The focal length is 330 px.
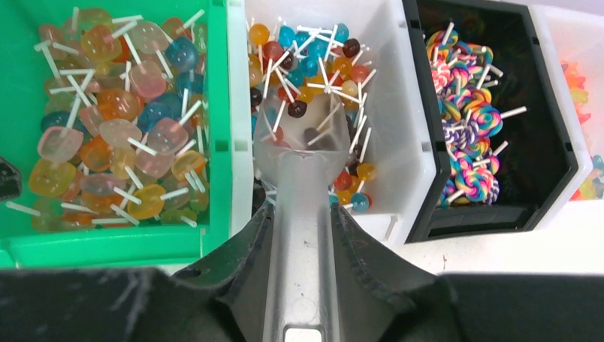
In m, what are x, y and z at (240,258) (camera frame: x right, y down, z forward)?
(-0.016, 0.023, 0.085)

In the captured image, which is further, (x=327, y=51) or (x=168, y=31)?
(x=327, y=51)

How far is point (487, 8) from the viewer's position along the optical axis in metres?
0.25

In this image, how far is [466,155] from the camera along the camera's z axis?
271mm

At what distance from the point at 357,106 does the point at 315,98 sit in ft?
0.11

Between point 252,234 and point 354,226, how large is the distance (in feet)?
0.12

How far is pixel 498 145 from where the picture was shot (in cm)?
27.8

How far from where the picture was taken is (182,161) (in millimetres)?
198

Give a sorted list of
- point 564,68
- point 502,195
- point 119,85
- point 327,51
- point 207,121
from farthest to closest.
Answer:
point 564,68 > point 502,195 > point 327,51 > point 119,85 > point 207,121

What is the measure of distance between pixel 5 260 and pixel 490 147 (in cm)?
34.2

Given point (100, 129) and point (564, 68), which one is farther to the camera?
point (564, 68)

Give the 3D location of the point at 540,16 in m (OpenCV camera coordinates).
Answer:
(0.193, -0.125, 0.258)

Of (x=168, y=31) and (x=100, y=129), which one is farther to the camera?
(x=168, y=31)

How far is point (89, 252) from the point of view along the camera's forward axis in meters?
0.17

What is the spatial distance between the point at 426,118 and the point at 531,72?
12.3cm

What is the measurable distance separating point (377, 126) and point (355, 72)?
1.86 inches

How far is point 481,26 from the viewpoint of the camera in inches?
10.40

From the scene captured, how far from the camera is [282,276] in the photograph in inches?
4.58

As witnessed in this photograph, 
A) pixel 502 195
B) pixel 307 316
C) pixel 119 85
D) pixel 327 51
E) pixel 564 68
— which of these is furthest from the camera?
pixel 564 68

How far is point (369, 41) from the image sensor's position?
249 mm

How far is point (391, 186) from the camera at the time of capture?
22.2cm

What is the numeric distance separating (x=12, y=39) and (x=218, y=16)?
107 millimetres

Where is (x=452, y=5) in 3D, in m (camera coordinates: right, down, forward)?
(0.114, -0.125, 0.243)
